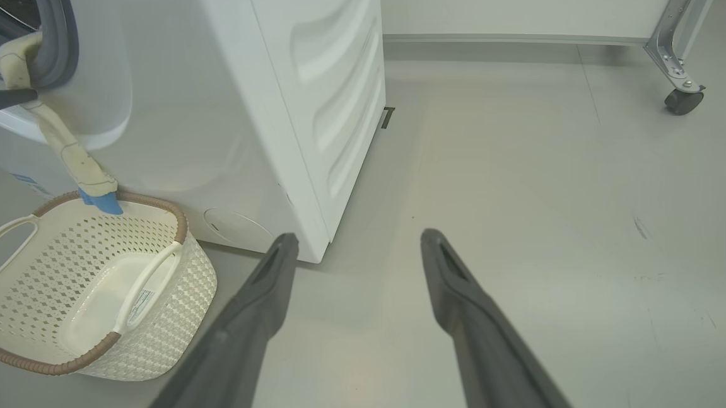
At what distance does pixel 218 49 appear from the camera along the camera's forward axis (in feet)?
0.723

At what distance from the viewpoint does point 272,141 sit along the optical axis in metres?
0.301

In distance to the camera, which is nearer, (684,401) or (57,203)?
(684,401)

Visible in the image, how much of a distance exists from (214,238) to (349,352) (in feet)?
0.883

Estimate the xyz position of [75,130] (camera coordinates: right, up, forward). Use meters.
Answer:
(-0.364, 0.093, 0.377)

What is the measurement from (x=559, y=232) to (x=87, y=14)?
625 millimetres

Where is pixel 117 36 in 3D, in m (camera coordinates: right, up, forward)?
(-0.196, 0.134, 0.237)

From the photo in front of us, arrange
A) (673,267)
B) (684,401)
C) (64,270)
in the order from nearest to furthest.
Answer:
(684,401)
(673,267)
(64,270)

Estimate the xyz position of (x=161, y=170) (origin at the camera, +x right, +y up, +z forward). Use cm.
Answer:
(-24.0, 4.0, 36.5)

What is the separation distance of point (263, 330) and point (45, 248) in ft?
1.980

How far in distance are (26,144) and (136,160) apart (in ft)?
0.690

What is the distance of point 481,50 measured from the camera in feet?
2.787

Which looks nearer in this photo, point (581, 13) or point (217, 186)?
point (217, 186)

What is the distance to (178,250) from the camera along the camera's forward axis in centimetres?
37.2

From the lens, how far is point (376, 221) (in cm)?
53.6

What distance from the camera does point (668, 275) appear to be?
16.71 inches

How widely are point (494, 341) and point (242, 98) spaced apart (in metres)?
0.253

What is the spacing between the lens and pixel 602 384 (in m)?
0.355

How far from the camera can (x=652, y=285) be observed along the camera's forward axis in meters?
0.419

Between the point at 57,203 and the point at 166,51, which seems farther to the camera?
the point at 57,203

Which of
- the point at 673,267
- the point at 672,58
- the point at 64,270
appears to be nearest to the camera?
the point at 673,267

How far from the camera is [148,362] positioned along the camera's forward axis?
371 millimetres

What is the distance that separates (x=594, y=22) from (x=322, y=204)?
0.738m
